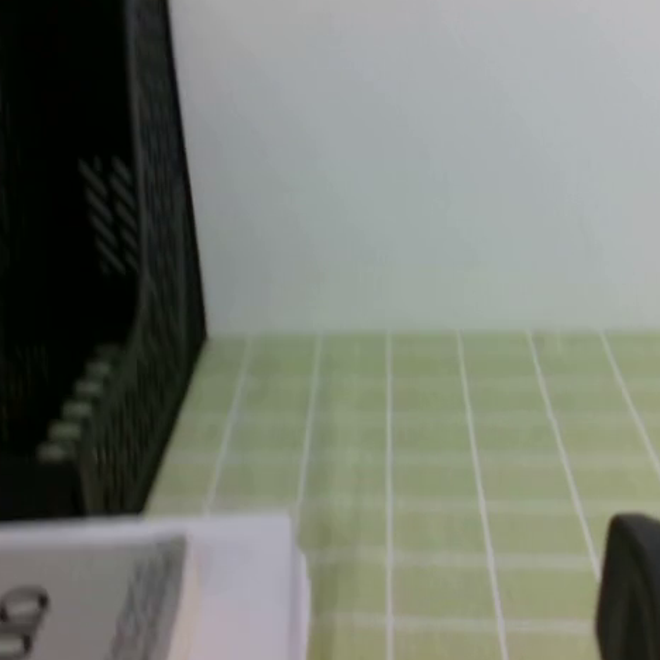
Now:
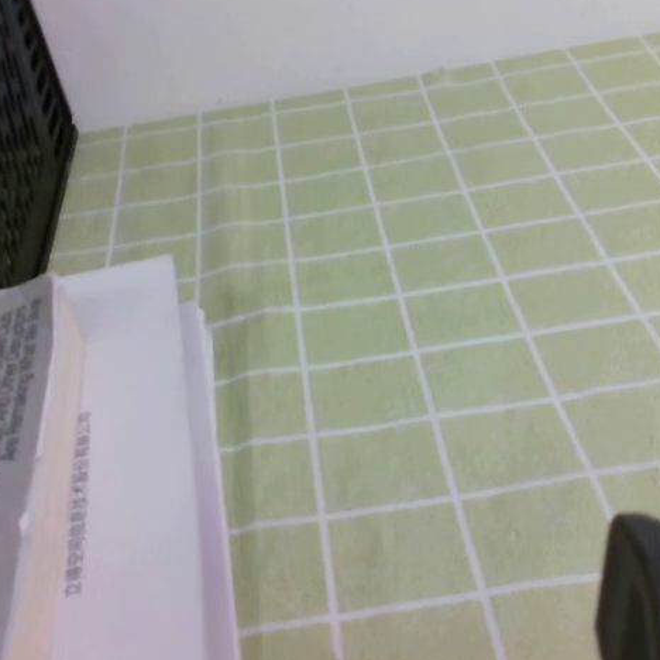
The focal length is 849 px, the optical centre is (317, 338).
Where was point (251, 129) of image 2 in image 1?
[366, 358]
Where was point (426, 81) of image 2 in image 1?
[536, 339]
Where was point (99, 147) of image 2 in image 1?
[223, 353]
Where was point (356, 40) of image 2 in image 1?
[474, 292]
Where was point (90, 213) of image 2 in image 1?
[209, 421]
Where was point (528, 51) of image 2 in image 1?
[636, 324]
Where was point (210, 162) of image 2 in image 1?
[324, 387]
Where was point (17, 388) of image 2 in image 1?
[142, 650]
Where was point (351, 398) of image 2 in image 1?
out of view
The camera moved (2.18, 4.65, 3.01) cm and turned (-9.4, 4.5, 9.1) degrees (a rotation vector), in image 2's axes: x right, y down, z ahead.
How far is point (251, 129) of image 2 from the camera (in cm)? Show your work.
Match in image 1: (366, 358)
Lens distortion: small
Corrected for the turn = (366, 358) rotated by (9.4, -4.5, -9.1) degrees = (291, 216)
Disparity in y = 216 - 129 = 87 px
Pixels from centre = 216 - 338 = -122 px
Depth = (focal length · move down - pixels from centre · move ahead) / disparity = (849 · 4.65 - (-122) · 3.01) / 87 = (3947.85 - (-367.22)) / 87 = 4315.07 / 87 = 49.6 cm
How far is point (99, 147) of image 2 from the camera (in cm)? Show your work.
Match in image 1: (223, 353)
Lens distortion: small
Corrected for the turn = (223, 353) rotated by (9.4, -4.5, -9.1) degrees = (146, 233)
Disparity in y = 233 - 147 = 86 px
Pixels from centre = 233 - 338 = -105 px
Depth = (focal length · move down - pixels from centre · move ahead) / disparity = (849 · 4.65 - (-105) · 3.01) / 86 = (3947.85 - (-316.05)) / 86 = 4263.9 / 86 = 49.6 cm
